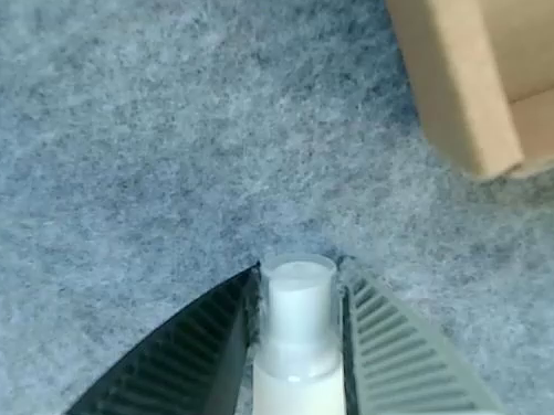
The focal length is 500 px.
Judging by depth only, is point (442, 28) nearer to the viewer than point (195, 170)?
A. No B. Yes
B. Yes
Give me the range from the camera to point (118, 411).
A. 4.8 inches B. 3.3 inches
B. 3.3 inches
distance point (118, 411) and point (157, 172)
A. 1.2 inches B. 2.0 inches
B. 2.0 inches
